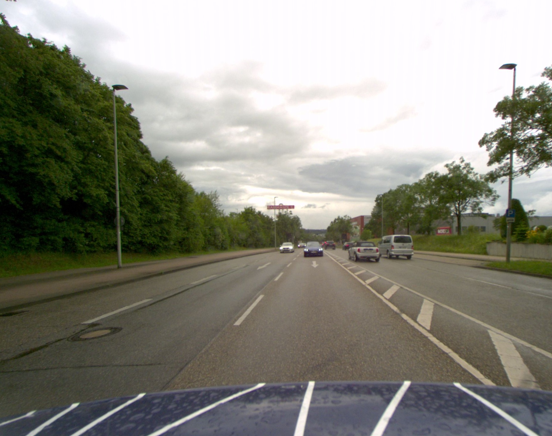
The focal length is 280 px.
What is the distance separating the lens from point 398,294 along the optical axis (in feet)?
25.2

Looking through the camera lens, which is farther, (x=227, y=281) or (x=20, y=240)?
(x=20, y=240)

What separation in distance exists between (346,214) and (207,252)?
50930 millimetres

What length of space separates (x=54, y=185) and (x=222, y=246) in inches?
1226

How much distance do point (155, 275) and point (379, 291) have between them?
11366 millimetres

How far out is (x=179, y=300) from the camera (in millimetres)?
8817

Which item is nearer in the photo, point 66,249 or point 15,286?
point 15,286

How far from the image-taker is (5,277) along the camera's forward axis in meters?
13.7

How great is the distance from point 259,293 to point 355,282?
3557 mm

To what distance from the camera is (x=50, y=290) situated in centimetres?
1103

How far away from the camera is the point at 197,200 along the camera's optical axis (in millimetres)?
41641

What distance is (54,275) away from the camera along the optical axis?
586 inches

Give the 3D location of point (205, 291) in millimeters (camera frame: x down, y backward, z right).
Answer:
(2587, -10148, -2363)

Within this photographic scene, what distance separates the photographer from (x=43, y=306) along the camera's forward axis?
8.84m

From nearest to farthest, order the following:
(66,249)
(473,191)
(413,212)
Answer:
(66,249) → (473,191) → (413,212)

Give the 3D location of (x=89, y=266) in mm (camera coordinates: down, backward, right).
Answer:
(3251, -20155, -11927)

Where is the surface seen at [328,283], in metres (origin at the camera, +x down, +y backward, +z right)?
(2.44, -10.19, 2.01)

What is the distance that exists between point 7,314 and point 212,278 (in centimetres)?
667

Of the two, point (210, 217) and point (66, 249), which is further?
point (210, 217)

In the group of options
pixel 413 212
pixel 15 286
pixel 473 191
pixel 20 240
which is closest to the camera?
pixel 15 286

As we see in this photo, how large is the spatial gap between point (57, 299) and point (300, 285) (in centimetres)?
756

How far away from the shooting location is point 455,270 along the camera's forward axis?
13.1 meters

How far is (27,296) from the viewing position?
1003 cm
